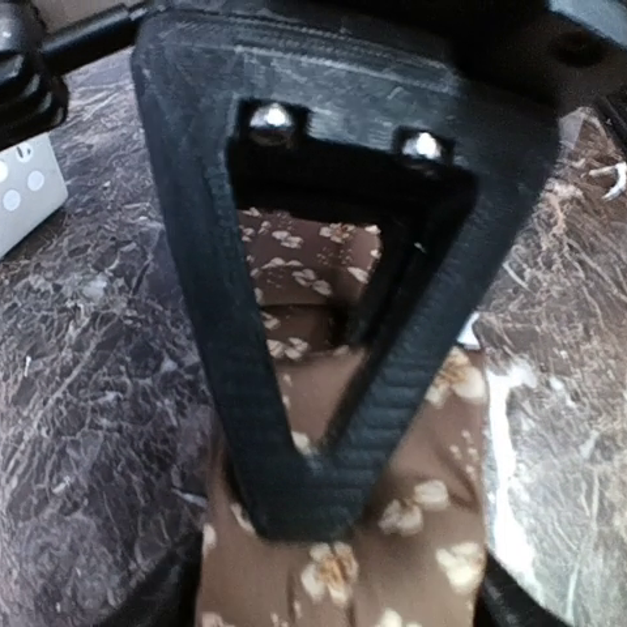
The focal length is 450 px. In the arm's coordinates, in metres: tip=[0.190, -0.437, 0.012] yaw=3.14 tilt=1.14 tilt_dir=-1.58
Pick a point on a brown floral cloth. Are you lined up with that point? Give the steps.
Brown floral cloth: at (408, 568)
Where the gripper would land if lowered straight down: (327, 552)
Offset right in the picture ≈ 0.011 m
Offset up in the picture ≈ -0.010 m
Picture right, in the arm's axes = (cos(yaw), sin(yaw)) = (cos(3.14), sin(3.14)) = (-1.000, 0.002)
Picture up, in the arm's axes = (-sin(yaw), cos(yaw)) = (-0.002, -1.000)
Move = offset right · picture right + offset up · picture up = 0.011 · (-1.000, 0.002) + (-0.010) · (-0.002, -1.000) = (-0.011, 0.010) m
Goal = tip + move = (0.190, -0.437) + (-0.011, 0.010) = (0.179, -0.427) m
Length of the move = √((-0.011)² + 0.010²) = 0.015 m
Lined up (within 0.02 m)? 0.015 < 0.02, so yes
